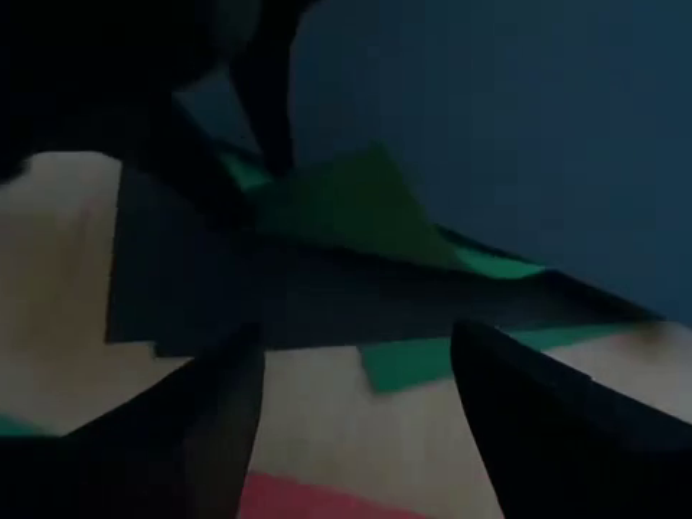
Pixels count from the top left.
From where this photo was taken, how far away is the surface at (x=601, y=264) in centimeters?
18.1 cm
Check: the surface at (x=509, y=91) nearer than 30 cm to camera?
Yes
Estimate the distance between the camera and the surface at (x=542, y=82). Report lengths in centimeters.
21.9 cm
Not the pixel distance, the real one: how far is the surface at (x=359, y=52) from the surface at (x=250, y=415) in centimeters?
17.5 cm
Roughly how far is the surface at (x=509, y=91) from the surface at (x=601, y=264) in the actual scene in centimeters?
8.6 cm
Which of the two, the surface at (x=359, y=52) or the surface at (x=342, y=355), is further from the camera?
The surface at (x=359, y=52)
